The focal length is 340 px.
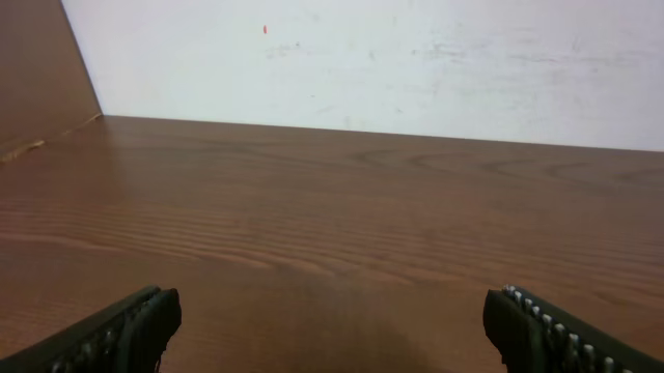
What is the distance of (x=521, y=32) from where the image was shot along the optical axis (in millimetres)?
504

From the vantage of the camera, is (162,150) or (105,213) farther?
(162,150)

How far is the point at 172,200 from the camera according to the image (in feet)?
1.391

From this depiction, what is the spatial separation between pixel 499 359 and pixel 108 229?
1.357 ft

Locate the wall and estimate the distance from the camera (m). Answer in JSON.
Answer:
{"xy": [416, 62], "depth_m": 0.546}

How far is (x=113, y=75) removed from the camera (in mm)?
627

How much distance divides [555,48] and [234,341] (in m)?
0.586

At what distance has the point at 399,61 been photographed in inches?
21.61

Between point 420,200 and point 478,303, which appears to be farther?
point 420,200

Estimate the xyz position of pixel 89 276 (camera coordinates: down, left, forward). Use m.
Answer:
(0.085, 0.232, 0.316)

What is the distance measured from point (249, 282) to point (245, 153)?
0.269 m

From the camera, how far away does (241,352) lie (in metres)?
0.257

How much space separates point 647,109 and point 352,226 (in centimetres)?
53.1

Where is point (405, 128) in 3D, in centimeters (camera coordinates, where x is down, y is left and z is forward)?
(-10.4, -12.6, 60.4)

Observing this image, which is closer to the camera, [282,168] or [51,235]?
[51,235]

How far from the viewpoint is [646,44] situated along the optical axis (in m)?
0.492

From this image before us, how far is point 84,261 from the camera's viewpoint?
0.333m

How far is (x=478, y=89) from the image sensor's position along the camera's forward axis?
0.553 metres
